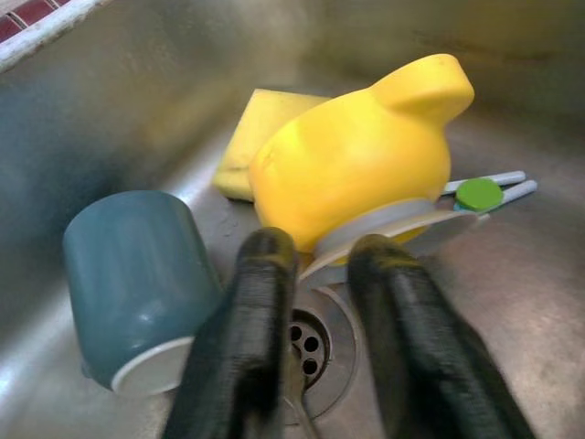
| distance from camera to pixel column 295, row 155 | 159mm |
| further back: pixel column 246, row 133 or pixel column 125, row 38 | pixel column 246, row 133 |
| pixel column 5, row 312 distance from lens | 221mm |
